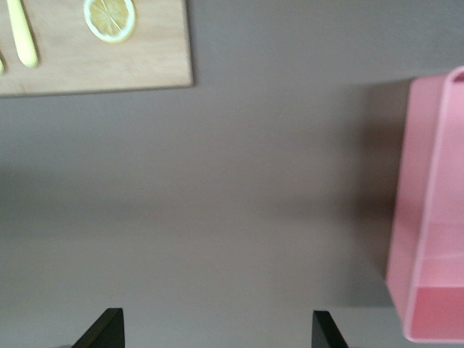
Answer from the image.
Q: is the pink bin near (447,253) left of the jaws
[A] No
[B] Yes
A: A
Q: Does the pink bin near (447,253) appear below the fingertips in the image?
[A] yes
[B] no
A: B
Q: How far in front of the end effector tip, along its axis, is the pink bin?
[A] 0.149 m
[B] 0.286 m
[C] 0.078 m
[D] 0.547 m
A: B
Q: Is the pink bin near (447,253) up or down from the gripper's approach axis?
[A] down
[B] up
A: A
